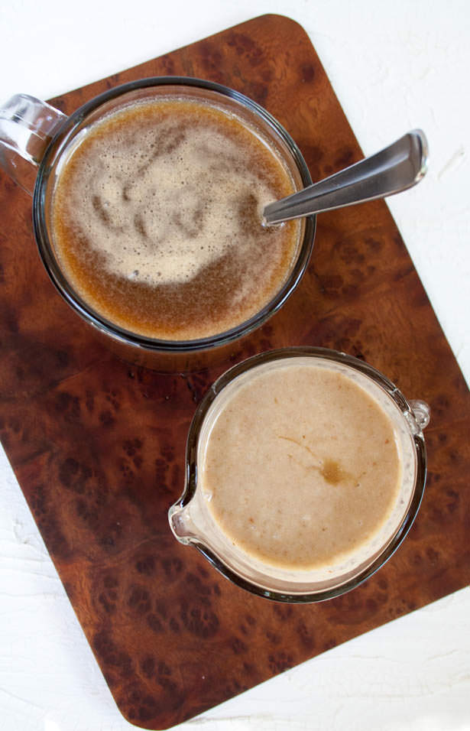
Checking: how far is the metal spoon from my camera right now?
A) 0.58 m
B) 0.32 m
Answer: B)
Which sits closer to the camera, point [189, 27] or point [227, 524], in this frame?
A) point [189, 27]
B) point [227, 524]
Answer: B)
How far back from the lens is point [66, 177]?
A) 0.18 m
B) 0.79 m
C) 1.65 m
D) 0.38 m
Answer: D)
Need depth of point [466, 452] from the camera.
A) 1.05 m
B) 0.43 m
C) 1.65 m
D) 0.67 m
Answer: B)
distance from the metal spoon @ [359, 181] to point [66, 177]?
A) 0.06 m
B) 0.03 m
C) 0.12 m
D) 0.02 m
Answer: C)
So how far is point [466, 452] from point [227, 524]?
A) 0.05 m
B) 0.22 m
C) 0.11 m
D) 0.46 m
Answer: C)
